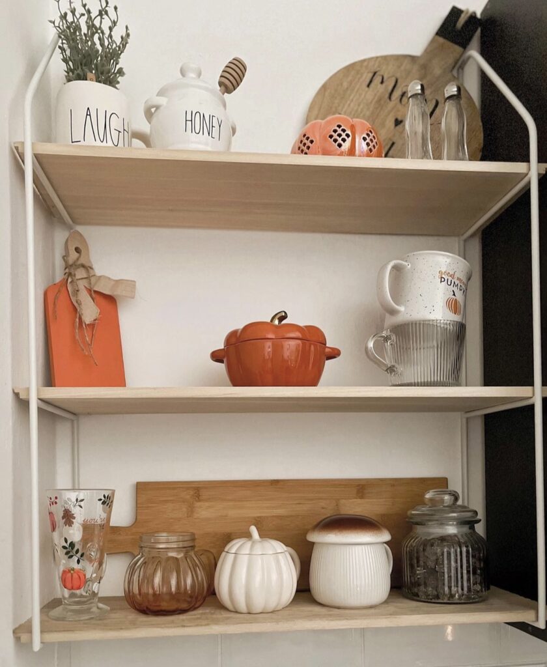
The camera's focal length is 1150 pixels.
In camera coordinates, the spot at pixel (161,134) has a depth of 1.32 m.
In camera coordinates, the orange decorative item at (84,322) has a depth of 1.38 m.
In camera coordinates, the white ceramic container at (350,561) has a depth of 1.32 m.
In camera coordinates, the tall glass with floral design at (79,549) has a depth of 1.27 m.
